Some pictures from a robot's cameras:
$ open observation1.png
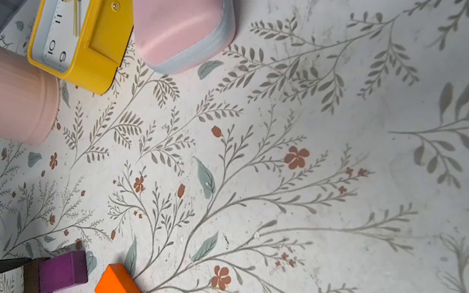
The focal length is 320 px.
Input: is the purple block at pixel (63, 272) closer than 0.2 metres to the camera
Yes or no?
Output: No.
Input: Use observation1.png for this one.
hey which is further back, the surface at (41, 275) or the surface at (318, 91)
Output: The surface at (41, 275), I'd say.
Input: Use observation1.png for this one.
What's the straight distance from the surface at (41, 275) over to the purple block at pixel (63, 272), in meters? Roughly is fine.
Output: Around 0.04 metres.
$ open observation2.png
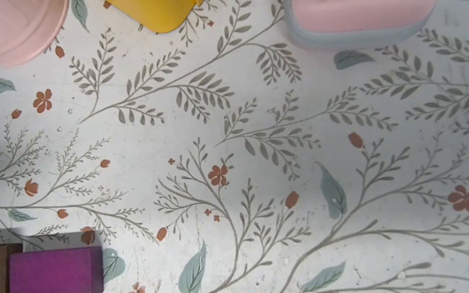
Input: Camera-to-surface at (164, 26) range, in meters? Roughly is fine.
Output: Close to 0.23 metres.
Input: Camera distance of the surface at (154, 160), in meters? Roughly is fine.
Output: Roughly 0.21 metres.
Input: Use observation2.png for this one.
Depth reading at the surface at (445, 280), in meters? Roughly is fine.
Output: Its depth is about 0.18 metres.
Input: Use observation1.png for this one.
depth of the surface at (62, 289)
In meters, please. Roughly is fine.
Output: I'd estimate 0.28 metres.
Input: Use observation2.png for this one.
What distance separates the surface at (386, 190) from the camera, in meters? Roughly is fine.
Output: It's about 0.19 metres away.
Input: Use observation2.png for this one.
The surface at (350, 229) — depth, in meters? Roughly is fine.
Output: Approximately 0.19 metres.
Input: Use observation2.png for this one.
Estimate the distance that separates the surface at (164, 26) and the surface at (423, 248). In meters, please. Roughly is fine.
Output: About 0.21 metres apart.
